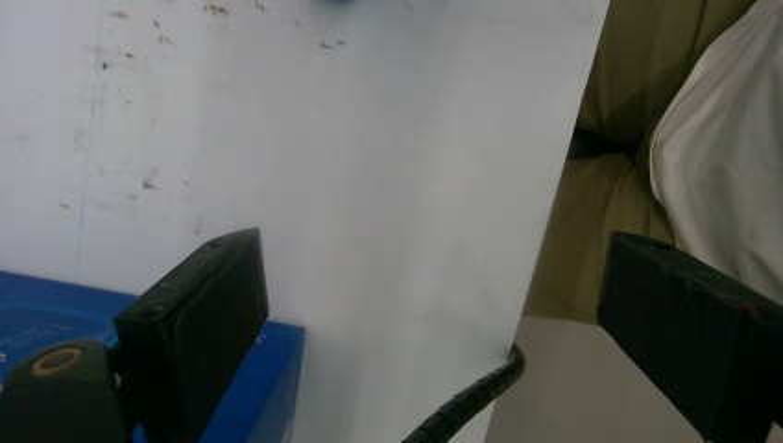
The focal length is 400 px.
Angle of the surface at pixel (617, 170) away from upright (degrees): 25
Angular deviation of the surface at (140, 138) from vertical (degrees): 90
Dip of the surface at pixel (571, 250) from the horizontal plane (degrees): 36
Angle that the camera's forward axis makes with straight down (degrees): 9
